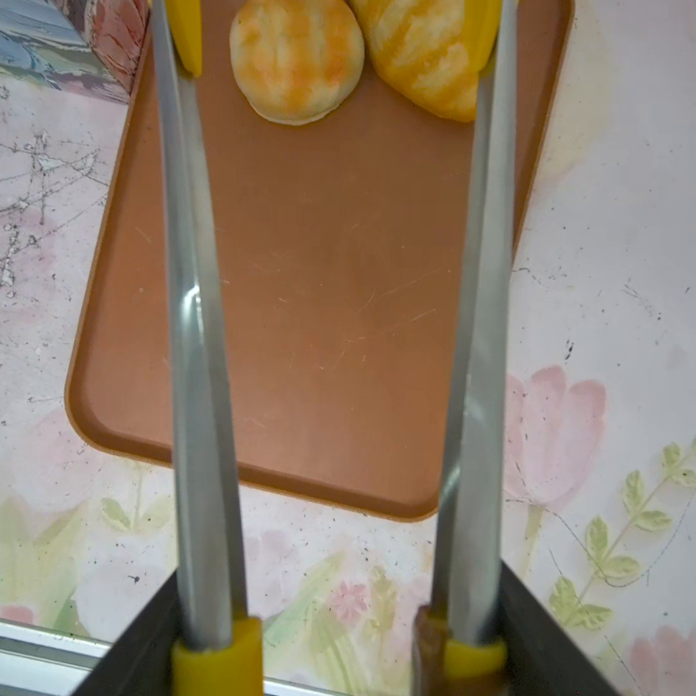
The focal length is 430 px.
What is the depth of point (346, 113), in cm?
29.6
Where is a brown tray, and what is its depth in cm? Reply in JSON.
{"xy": [342, 195], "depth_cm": 29.7}
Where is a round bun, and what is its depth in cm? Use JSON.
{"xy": [295, 33], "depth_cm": 24.4}
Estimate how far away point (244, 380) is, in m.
0.30
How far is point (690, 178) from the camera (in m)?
0.33
